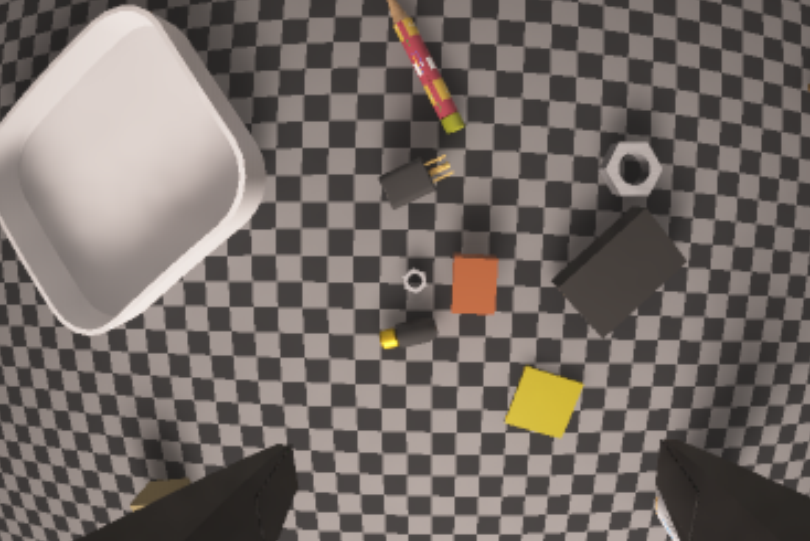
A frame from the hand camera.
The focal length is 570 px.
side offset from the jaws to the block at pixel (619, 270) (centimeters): 10.4 to the right
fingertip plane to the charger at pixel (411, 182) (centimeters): 26.4
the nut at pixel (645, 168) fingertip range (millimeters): 334
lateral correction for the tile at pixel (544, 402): right
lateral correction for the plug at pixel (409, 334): left
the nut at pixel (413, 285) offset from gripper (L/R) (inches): 1.8 to the left
